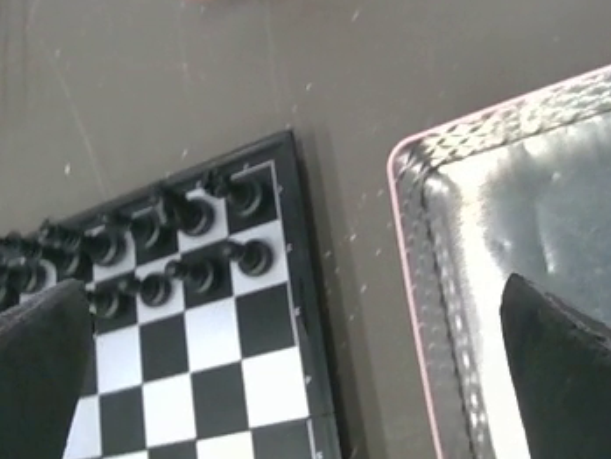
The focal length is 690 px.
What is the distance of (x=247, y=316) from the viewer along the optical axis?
1.239ft

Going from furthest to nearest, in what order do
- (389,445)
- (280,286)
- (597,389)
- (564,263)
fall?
(280,286)
(389,445)
(564,263)
(597,389)

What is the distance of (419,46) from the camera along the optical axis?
1.261 ft

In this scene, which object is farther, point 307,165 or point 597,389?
point 307,165

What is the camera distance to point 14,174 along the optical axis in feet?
1.785

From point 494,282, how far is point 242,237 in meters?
0.142

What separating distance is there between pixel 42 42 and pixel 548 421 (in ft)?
1.802

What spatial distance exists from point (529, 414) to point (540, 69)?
0.256 meters

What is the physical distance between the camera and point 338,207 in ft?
1.274

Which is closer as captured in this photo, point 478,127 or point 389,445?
point 478,127

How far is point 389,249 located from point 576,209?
0.320 ft

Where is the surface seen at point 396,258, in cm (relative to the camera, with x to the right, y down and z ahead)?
(4.8, 1.5, 36.4)

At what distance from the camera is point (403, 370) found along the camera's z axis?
1.145ft

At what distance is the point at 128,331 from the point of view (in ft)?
1.372

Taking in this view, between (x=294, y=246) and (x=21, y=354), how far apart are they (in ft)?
0.864

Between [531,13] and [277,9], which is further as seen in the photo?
[277,9]

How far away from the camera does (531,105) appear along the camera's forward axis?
0.302 m

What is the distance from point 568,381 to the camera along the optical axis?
0.113m

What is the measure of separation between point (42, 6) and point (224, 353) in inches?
14.63

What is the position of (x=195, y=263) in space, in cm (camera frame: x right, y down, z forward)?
(-6.3, 1.9, 39.4)

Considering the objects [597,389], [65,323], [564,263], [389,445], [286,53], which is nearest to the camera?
[597,389]

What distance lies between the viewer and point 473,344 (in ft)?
1.086

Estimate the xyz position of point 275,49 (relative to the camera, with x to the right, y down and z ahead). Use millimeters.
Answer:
(-19, -115, 437)
